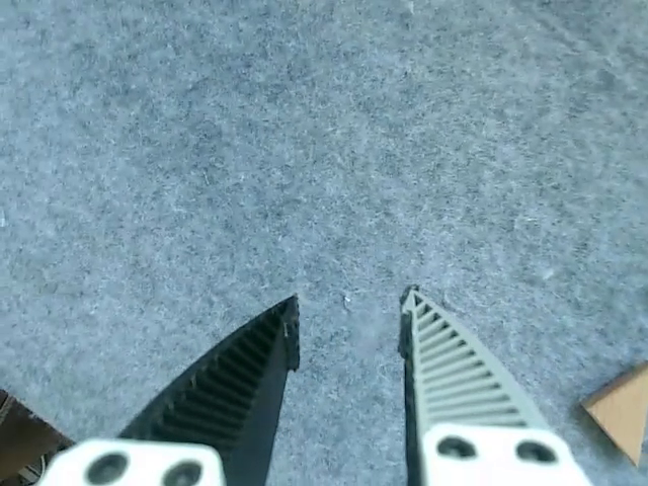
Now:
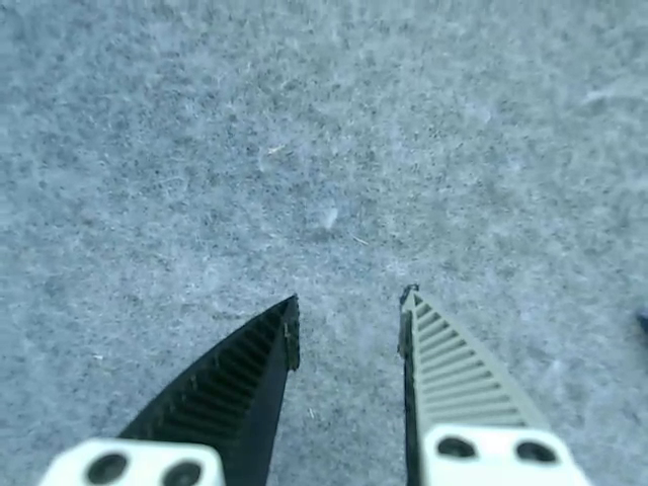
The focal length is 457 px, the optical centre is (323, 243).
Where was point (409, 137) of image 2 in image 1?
[613, 244]
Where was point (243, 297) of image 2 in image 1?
[462, 299]
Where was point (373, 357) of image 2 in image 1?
[527, 372]
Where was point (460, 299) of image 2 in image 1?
[600, 356]
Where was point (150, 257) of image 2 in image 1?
[414, 250]
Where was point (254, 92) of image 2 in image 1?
[531, 180]
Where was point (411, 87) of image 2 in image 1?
[627, 216]
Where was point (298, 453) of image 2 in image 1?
hidden
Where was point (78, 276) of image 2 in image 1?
[361, 243]
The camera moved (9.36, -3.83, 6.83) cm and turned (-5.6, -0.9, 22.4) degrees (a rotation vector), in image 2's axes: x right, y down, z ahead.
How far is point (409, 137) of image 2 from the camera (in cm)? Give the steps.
Match in image 1: (613, 244)
Lens distortion: small
With the camera's turn undone = (613, 244) rotated by (5.6, 0.9, -22.4) degrees = (597, 85)
Parallax in x = 597 - 409 = 188 px
Pixels from centre = 597 - 323 = 274 px
Depth = (focal length * move right - pixels from centre * move ahead) / parallax = (457 * 9.36 - 274 * 6.83) / 188 = (4277.52 - 1871.42) / 188 = 2406.1 / 188 = 12.8 cm
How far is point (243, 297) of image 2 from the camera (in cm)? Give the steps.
Match in image 1: (462, 299)
Lens distortion: small
With the camera's turn undone = (462, 299) rotated by (5.6, 0.9, -22.4) degrees = (472, 197)
Parallax in x = 472 - 243 = 229 px
Pixels from centre = 472 - 323 = 149 px
Depth = (focal length * move right - pixels from centre * move ahead) / parallax = (457 * 9.36 - 149 * 6.83) / 229 = (4277.52 - 1017.67) / 229 = 3259.85 / 229 = 14.2 cm
